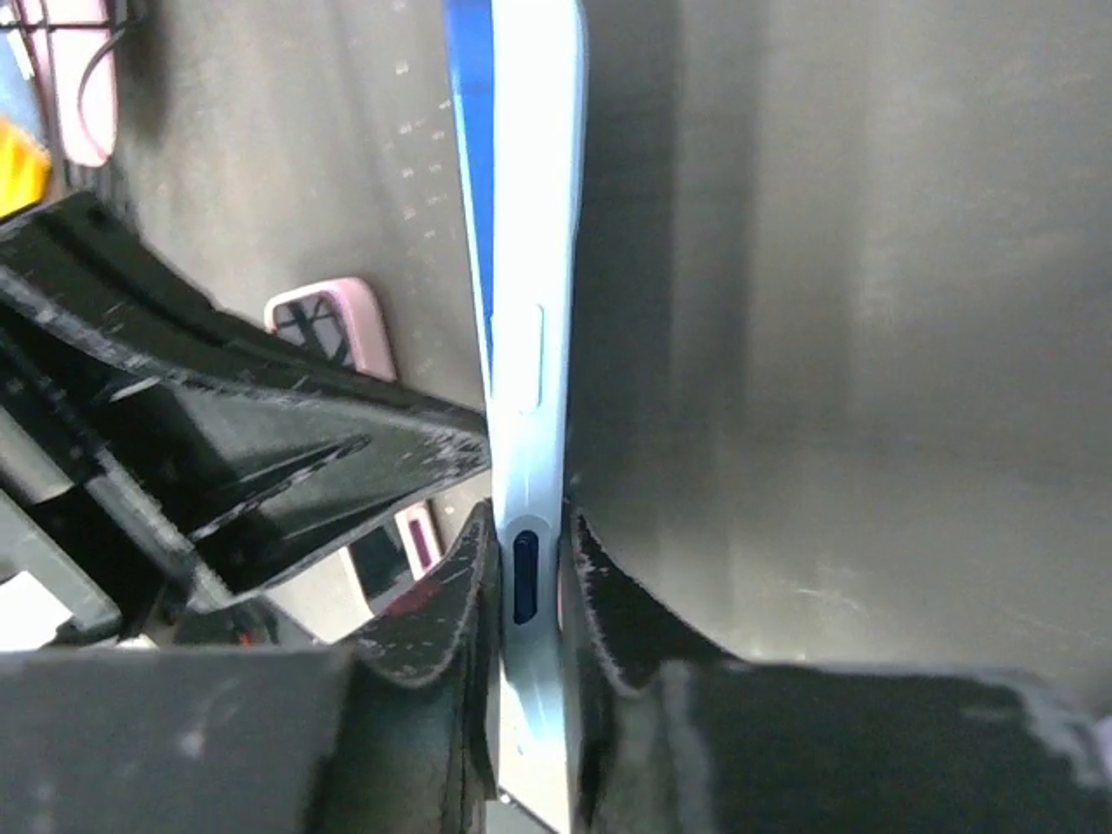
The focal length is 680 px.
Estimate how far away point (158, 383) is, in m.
0.153
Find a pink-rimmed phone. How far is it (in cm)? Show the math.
Position in the image: (66, 52)
Edges: (41, 88), (113, 67)
Apparent span = sqrt((113 - 41)^2 + (88 - 67)^2) = 75 px
True span ≈ 3.3 cm
Depth = focal length * true span / apparent span = 680 * 3.3 / 75 = 29.9 cm
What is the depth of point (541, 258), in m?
0.098
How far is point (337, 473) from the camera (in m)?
0.179
